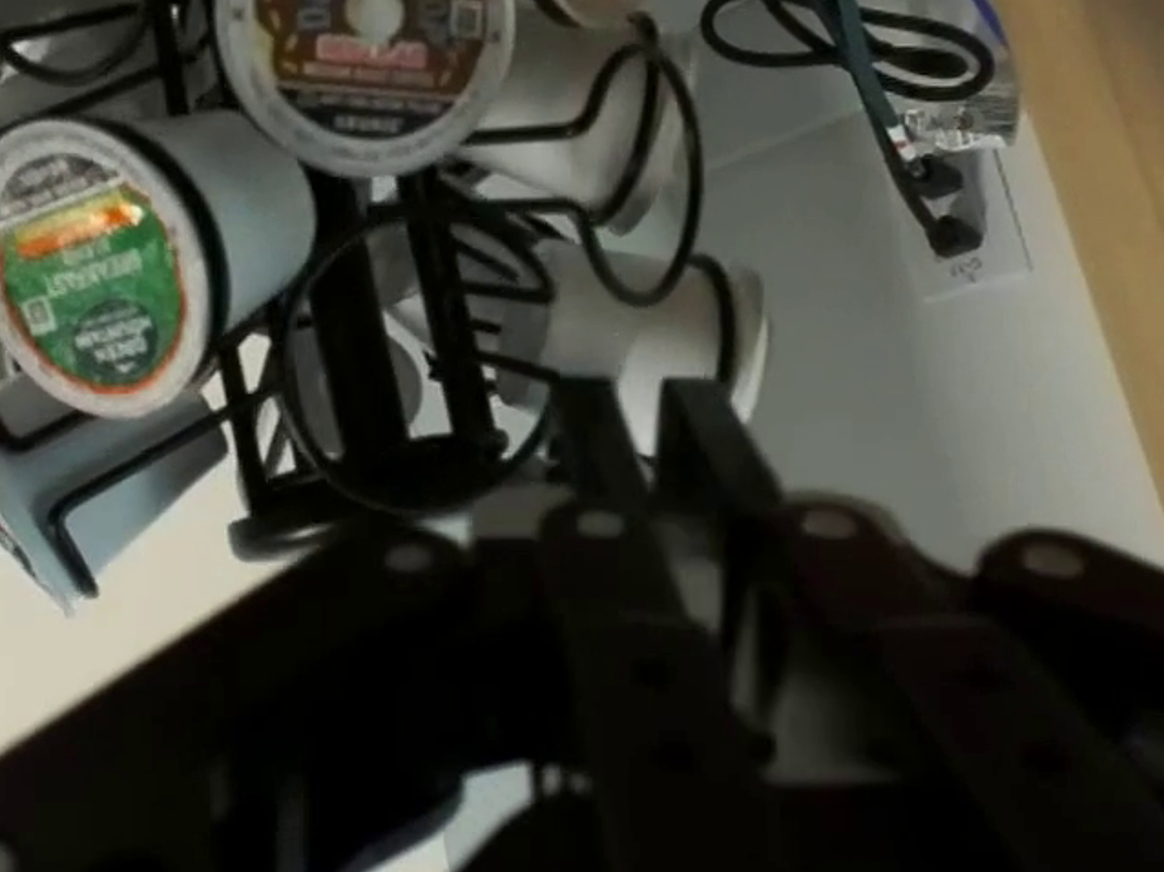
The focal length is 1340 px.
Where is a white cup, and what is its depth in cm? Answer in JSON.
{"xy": [31, 464], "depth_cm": 22.9}
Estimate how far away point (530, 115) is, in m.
0.226
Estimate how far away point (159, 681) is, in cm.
10.2
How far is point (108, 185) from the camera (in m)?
0.183
